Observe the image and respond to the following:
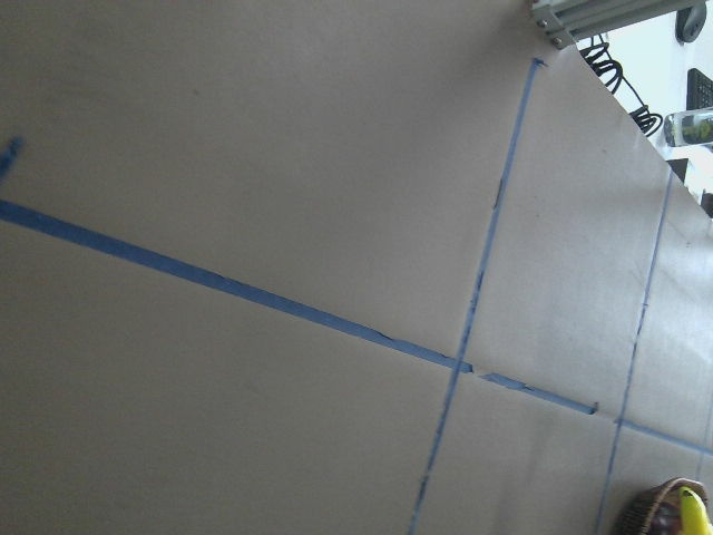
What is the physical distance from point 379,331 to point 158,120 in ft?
0.759

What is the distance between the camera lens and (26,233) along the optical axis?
0.889ft

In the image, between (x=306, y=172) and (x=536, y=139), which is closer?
(x=306, y=172)

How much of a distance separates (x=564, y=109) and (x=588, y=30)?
8.8 centimetres

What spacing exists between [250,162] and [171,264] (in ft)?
0.287

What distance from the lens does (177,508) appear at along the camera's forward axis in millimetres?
330

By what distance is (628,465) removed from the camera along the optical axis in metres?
0.764

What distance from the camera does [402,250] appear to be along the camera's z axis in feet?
1.463

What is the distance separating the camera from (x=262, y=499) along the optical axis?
368 mm

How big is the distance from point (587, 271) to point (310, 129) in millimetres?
438

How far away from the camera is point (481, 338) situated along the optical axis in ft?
1.712

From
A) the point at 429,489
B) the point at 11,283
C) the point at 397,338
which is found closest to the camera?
the point at 11,283

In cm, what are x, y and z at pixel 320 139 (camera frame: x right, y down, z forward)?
(-2.7, -9.7, 38.7)

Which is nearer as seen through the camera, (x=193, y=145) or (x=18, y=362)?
(x=18, y=362)

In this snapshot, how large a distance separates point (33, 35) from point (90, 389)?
19.3cm

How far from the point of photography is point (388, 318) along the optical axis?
1.439 ft

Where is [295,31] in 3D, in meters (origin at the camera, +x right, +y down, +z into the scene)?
(-0.044, -0.170, 0.370)

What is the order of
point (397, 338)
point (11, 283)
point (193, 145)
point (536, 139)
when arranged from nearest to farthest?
point (11, 283) < point (193, 145) < point (397, 338) < point (536, 139)

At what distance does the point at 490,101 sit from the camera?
1.688 feet

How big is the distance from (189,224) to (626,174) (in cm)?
62.3

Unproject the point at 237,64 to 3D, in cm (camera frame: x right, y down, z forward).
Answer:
(-7.9, -13.6, 34.2)

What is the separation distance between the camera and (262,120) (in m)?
0.355

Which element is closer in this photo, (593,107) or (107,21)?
(107,21)
